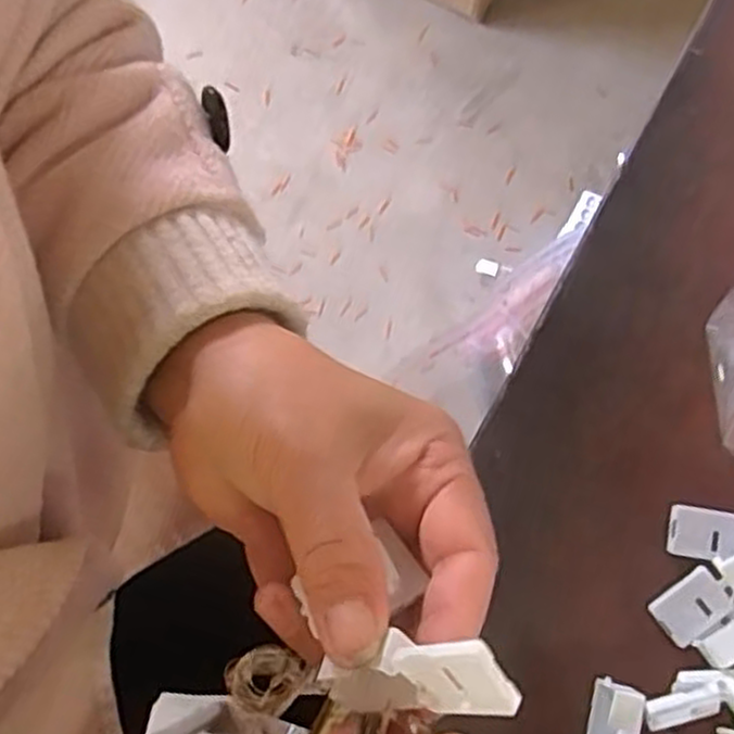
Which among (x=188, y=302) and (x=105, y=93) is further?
(x=105, y=93)

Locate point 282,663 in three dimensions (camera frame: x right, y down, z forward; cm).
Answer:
(-2.5, 8.7, 24.2)

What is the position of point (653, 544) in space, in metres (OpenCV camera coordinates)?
(0.112, 0.069, 0.318)

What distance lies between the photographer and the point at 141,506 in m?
0.427

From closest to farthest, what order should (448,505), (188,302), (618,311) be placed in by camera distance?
(448,505)
(188,302)
(618,311)

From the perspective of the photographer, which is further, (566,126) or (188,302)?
(566,126)

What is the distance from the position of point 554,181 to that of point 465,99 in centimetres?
16.6

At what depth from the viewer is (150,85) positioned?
12.75 inches

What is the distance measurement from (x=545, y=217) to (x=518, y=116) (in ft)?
0.474

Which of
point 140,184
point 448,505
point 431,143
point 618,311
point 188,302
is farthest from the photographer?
point 431,143

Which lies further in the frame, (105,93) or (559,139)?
(559,139)

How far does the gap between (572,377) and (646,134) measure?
0.113 m

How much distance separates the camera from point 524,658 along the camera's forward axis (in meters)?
0.312

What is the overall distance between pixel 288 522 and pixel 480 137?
3.263ft

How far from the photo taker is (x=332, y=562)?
21.0cm

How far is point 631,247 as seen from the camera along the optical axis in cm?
34.4

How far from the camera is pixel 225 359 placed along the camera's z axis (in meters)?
0.256

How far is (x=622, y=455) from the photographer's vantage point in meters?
0.327

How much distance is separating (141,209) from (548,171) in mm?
923

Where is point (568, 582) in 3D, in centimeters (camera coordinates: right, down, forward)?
(7.7, 8.3, 31.4)

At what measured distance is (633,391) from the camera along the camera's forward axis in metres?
0.332

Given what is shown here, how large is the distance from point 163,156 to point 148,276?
53 mm

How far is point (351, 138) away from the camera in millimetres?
1145
